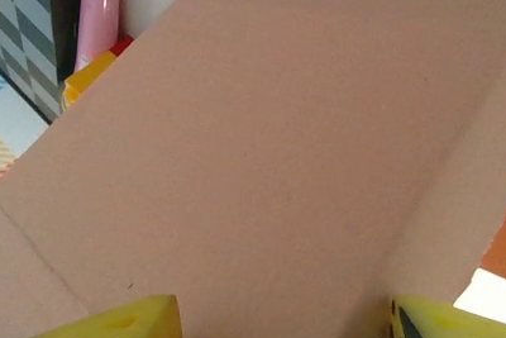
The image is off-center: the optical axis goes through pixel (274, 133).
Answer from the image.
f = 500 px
**Give the pink tube's coordinates in the camera frame, in cm, with axes x right, y down, z forward.**
(-11.4, -7.7, 32.0)

